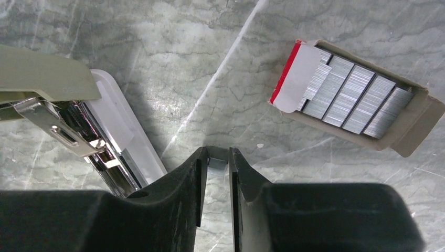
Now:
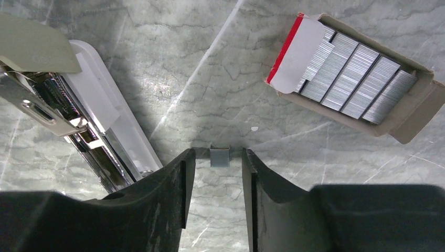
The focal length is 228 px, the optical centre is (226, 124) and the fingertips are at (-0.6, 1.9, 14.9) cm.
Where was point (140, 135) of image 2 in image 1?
[152, 153]
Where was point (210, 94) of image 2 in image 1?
[217, 114]
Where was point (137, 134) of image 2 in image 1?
[150, 152]
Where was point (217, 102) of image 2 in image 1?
[224, 121]
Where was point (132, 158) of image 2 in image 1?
[145, 176]
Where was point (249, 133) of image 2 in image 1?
[255, 149]
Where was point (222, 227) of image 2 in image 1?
[231, 243]
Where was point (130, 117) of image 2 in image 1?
[143, 137]
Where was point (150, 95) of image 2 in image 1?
[162, 117]
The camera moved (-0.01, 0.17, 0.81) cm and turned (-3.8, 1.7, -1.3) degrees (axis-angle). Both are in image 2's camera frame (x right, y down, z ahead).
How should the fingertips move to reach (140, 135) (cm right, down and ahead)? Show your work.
Same point in image 1: (152, 153)
Lens distortion: small
With the camera's turn undone = (152, 153) rotated by (3.8, -1.7, 1.3) degrees = (144, 136)
Parallax in x = 144 - 140 = 4 px, too small to triangulate
Depth by eye: about 13.7 cm
Right of the camera = (x - centre x) * depth / focal length = (140 - 226) * 13.7 / 228 = -5.2 cm
Down from the camera = (y - centre y) * depth / focal length = (135 - 124) * 13.7 / 228 = 0.7 cm
Offset = (right, down, depth) - fingertips = (-5.2, 0.7, 13.7) - (-0.6, 1.9, 14.9) = (-4.6, -1.2, -1.2) cm
If I closed now, would that point be between the fingertips? maybe
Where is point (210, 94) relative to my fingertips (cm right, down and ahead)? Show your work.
Same point in image 1: (217, 114)
Lens distortion: small
With the camera's turn undone = (217, 114) rotated by (3.8, -1.7, 1.3) degrees = (211, 98)
Parallax in y = 98 - 94 = 4 px, too small to triangulate
Depth by eye: about 13.1 cm
Right of the camera = (x - centre x) * depth / focal length = (210 - 226) * 13.1 / 228 = -0.9 cm
Down from the camera = (y - centre y) * depth / focal length = (94 - 124) * 13.1 / 228 = -1.7 cm
Offset = (right, down, depth) - fingertips = (-0.9, -1.7, 13.1) - (-0.6, 1.9, 14.9) = (-0.3, -3.6, -1.8) cm
If I closed now, would that point be between the fingertips? no
